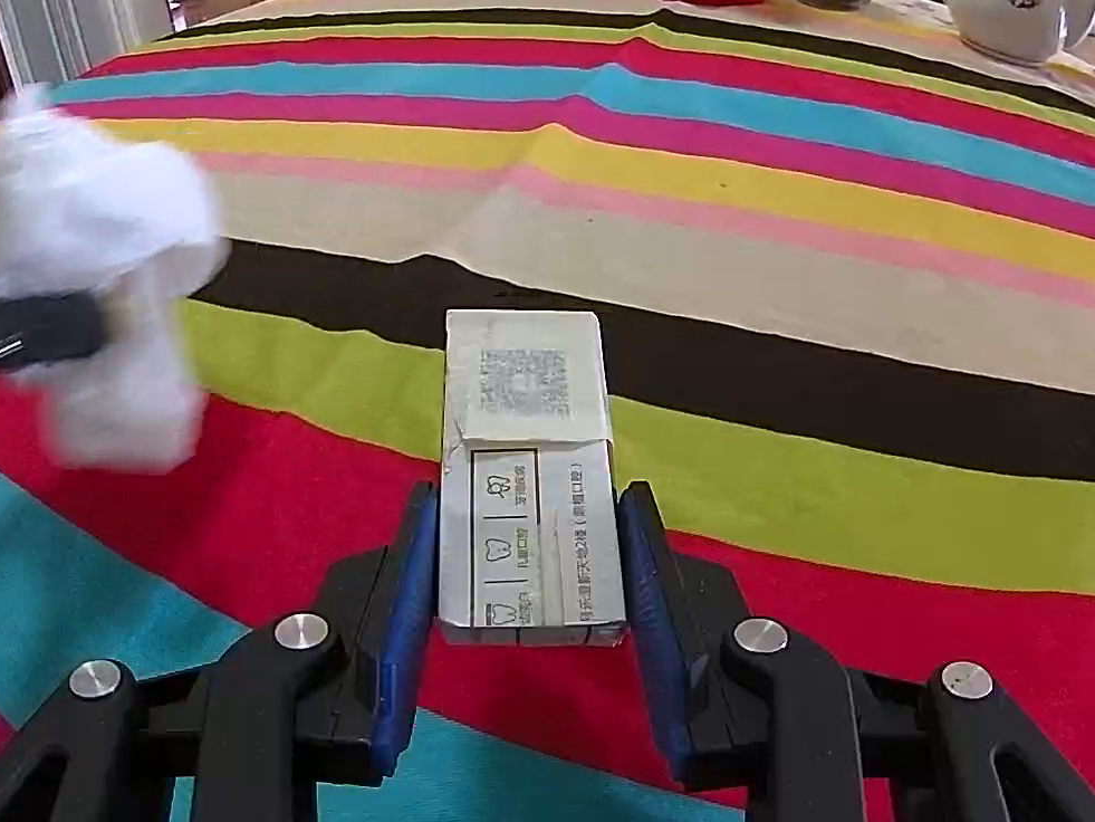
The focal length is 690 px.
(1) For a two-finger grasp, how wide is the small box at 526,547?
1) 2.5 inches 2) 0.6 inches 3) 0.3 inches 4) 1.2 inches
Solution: 4
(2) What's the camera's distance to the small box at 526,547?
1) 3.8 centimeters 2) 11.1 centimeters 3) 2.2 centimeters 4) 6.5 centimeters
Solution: 2
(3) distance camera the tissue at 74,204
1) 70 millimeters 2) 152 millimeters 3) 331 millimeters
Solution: 2
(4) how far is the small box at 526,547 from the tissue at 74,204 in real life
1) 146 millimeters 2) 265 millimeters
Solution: 1
